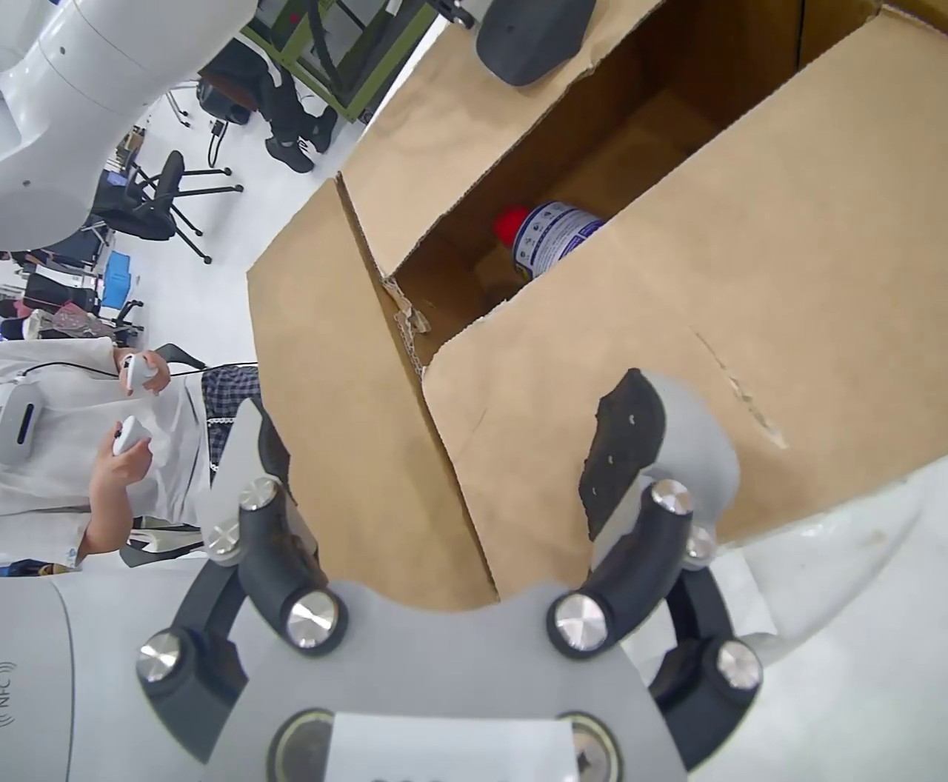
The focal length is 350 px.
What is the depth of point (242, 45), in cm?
122.0
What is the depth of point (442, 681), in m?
0.050
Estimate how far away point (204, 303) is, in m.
2.406
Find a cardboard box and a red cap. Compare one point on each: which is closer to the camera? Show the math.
Cardboard box: at (765, 261), depth ≈ 9.9 cm
Red cap: at (501, 229), depth ≈ 29.7 cm
Depths: 9.9 < 29.7
Answer: cardboard box
